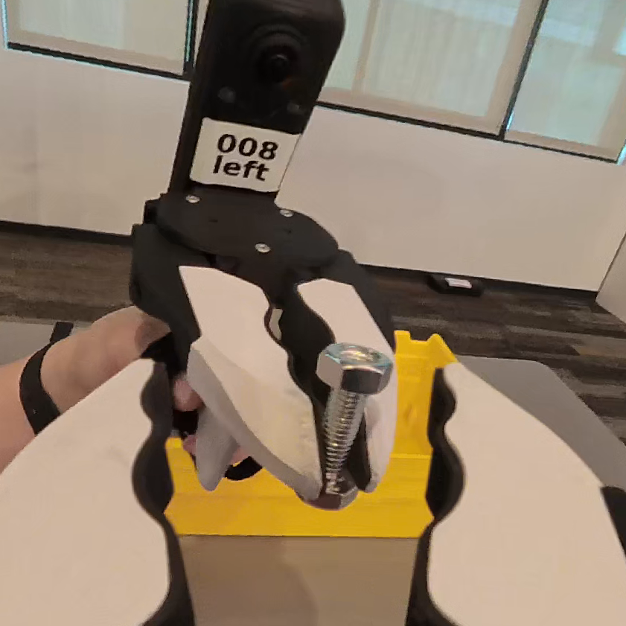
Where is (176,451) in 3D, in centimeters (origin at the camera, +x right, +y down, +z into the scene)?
(-9.8, 10.1, 41.6)

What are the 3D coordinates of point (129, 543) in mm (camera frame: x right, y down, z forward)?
(-25, 32, 77)

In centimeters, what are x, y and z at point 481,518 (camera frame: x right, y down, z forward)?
(2.4, 3.0, 8.3)

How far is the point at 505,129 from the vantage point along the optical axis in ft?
10.26

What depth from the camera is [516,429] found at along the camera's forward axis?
0.337 feet

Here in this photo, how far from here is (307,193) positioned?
2.99 metres

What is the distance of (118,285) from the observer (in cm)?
252.6

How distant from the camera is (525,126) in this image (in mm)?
3164

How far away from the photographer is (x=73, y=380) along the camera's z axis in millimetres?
289

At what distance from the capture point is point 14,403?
341 mm

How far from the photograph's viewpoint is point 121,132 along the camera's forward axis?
271.8 centimetres

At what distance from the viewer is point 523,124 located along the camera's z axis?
3.16 m
